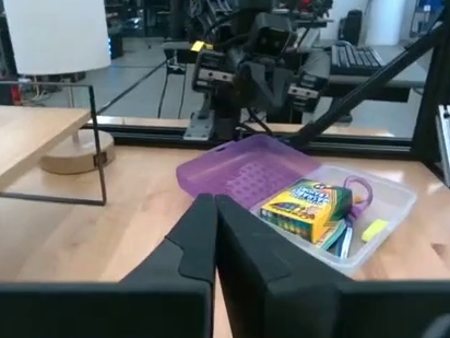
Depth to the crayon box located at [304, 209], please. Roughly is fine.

Depth: 42 cm.

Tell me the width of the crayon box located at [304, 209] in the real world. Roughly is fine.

About 8 cm, judging by the image.

